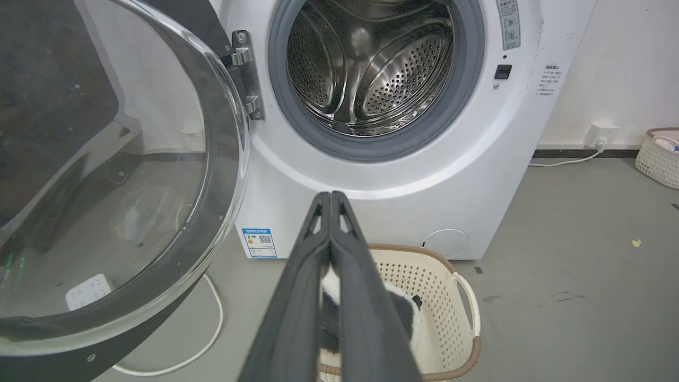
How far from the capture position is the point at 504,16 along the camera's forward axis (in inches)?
14.02

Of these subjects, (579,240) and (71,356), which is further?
(579,240)

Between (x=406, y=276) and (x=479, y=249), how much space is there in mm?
209

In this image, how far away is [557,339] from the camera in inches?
20.43

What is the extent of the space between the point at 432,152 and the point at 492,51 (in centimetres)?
18.6

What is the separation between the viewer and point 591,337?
1.695 ft

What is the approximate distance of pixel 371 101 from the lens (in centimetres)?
77.1

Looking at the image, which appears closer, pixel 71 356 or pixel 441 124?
pixel 71 356

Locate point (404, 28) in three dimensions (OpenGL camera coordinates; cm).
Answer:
(16.6, 38.7, -63.2)

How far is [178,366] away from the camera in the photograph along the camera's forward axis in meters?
0.50

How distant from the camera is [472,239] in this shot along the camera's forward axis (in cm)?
60.5

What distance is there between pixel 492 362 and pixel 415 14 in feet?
2.54

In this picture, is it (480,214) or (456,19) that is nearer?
(456,19)

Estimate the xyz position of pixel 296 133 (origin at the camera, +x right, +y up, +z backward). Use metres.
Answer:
(-0.076, 0.094, -0.481)

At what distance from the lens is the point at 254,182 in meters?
0.52

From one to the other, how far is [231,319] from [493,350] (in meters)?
0.56

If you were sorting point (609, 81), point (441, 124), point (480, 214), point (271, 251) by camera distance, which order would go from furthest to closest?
point (609, 81), point (271, 251), point (480, 214), point (441, 124)

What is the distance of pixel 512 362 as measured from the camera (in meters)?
0.49

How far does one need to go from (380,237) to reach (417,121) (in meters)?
0.27

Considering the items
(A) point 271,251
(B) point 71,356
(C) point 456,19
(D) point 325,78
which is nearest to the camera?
(B) point 71,356

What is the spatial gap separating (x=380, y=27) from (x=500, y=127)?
1.354 feet

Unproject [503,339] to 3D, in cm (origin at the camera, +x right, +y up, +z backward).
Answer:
(34.8, -32.5, -52.8)

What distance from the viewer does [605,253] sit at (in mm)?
680
